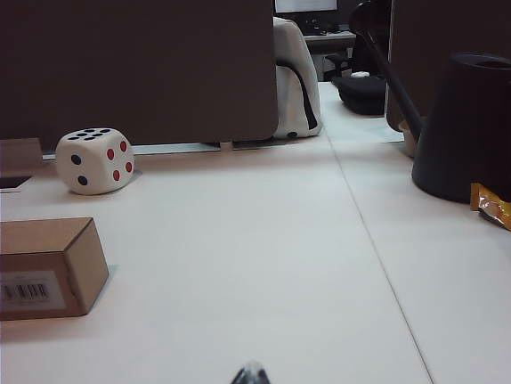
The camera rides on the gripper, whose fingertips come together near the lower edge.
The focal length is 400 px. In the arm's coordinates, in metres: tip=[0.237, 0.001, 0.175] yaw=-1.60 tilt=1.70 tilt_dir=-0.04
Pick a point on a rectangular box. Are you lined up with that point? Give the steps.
Rectangular box: at (54, 272)
Where the gripper would land if it went straight down: below the picture
Offset right in the picture ≈ -0.199 m
Offset up in the picture ≈ 0.215 m
Picture right, in the arm's axes = (cos(yaw), sin(yaw)) = (cos(-1.60), sin(-1.60)) = (-0.029, -1.000)
Picture up, in the arm's axes = (-sin(yaw), cos(yaw)) = (1.000, -0.029)
Move = offset right × picture right + offset up × picture up = -0.199 × (-0.029, -1.000) + 0.215 × (1.000, -0.029) = (0.221, 0.193) m
New position = tip + move = (0.237, 0.001) + (0.221, 0.193) = (0.458, 0.194) m
Length of the move = √(0.221² + 0.193²) = 0.293 m
Lined up (within 0.02 m)? 0.293 ≥ 0.02, so no
